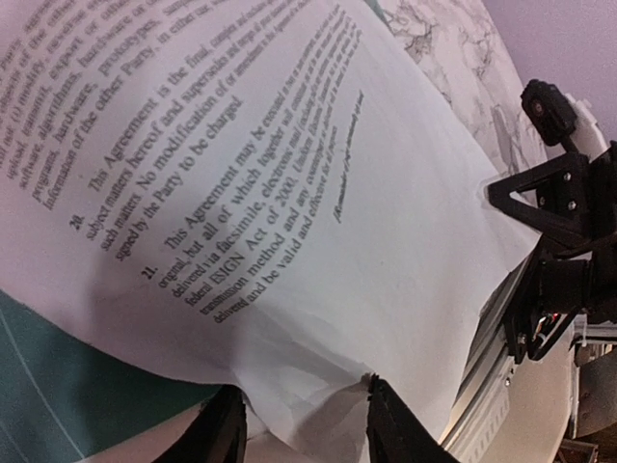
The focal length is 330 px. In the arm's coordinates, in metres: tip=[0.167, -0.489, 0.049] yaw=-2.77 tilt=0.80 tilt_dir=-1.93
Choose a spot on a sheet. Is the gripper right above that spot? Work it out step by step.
Sheet: at (387, 193)
Spot straight below the gripper: (274, 379)
Error right in the image: about 0.060 m
Error up in the image: about 0.076 m
Image right, in the arm's axes = (cos(yaw), sin(yaw)) = (cos(-2.77), sin(-2.77)) = (-0.932, -0.363)
Image up, in the arm's axes = (-sin(yaw), cos(yaw)) = (0.363, -0.932)
Move = error right * image right + error up * image up = 0.060 * (-0.932, -0.363) + 0.076 * (0.363, -0.932) = (-0.028, -0.093) m
Target = tip + move = (0.167, -0.489) + (-0.028, -0.093) = (0.139, -0.582) m
Distance to move = sqrt((-0.028)^2 + (-0.093)^2) = 0.097 m
Lined up (within 0.02 m)? 0.097 >= 0.02, so no
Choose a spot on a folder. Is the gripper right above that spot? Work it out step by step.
Folder: at (67, 385)
Spot straight below the gripper: (274, 379)
Error right in the image: about -0.072 m
Error up in the image: about 0.001 m
Image right, in the arm's axes = (cos(yaw), sin(yaw)) = (cos(-2.77), sin(-2.77)) = (-0.932, -0.363)
Image up, in the arm's axes = (-sin(yaw), cos(yaw)) = (0.363, -0.932)
Move = error right * image right + error up * image up = -0.072 * (-0.932, -0.363) + 0.001 * (0.363, -0.932) = (0.067, 0.025) m
Target = tip + move = (0.167, -0.489) + (0.067, 0.025) = (0.234, -0.464) m
Distance to move = sqrt(0.067^2 + 0.025^2) = 0.072 m
Lined up (within 0.02 m)? 0.072 >= 0.02, so no
